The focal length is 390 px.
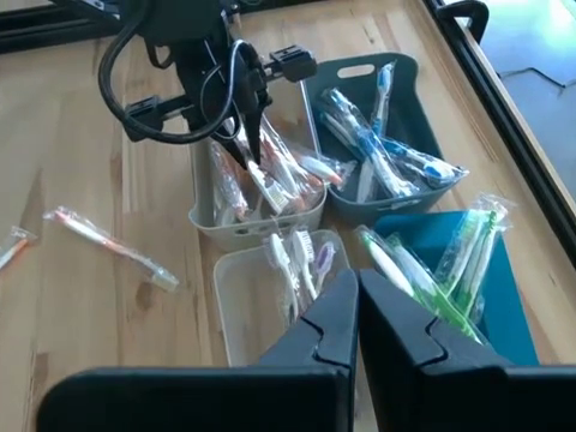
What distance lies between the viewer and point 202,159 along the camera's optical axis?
0.455 metres

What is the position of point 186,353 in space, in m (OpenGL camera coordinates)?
(-0.101, -0.139, -0.402)

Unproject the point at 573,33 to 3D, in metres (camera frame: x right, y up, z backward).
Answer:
(1.372, 0.885, -1.735)

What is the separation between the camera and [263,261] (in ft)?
1.286

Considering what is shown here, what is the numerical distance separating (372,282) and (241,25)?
0.638 m

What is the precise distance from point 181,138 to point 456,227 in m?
0.270

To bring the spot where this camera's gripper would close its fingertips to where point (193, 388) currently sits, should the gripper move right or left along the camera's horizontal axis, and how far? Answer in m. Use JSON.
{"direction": "left", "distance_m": 0.029}

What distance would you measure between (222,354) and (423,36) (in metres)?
0.541

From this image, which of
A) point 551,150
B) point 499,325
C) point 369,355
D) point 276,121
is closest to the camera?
point 369,355

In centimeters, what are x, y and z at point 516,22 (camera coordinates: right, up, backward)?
(112.7, 95.9, -180.5)

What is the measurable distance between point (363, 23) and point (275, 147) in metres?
0.340

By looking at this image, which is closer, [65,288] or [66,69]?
[65,288]

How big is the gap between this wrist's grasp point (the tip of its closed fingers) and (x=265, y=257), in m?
0.285

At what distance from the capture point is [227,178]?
40.8 cm

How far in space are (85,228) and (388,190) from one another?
35.4 centimetres

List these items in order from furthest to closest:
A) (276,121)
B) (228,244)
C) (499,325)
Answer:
(276,121), (228,244), (499,325)

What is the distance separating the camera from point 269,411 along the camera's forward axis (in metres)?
0.035

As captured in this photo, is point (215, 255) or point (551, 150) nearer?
point (215, 255)

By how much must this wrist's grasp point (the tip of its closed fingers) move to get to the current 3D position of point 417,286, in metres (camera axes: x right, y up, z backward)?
(0.099, -0.047, -0.244)

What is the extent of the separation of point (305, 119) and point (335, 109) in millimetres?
51

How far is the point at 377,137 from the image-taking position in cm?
44.3

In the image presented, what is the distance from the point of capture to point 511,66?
1.663 metres

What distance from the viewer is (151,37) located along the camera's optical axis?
1.005 ft

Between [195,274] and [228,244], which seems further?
[195,274]

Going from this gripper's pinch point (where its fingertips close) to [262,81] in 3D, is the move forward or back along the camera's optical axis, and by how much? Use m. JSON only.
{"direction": "forward", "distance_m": 0.238}

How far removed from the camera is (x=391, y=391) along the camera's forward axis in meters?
0.071

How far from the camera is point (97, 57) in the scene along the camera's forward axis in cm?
62.1
